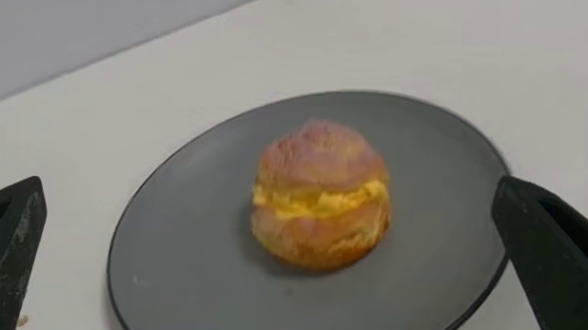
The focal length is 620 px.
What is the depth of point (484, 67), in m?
0.412
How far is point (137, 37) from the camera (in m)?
0.617
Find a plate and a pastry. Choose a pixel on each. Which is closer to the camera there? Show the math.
Plate: at (200, 311), depth ≈ 32.4 cm
Pastry: at (321, 194), depth ≈ 29.0 cm
Depths: 29.0 < 32.4
Closer: pastry
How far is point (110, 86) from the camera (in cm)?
56.2
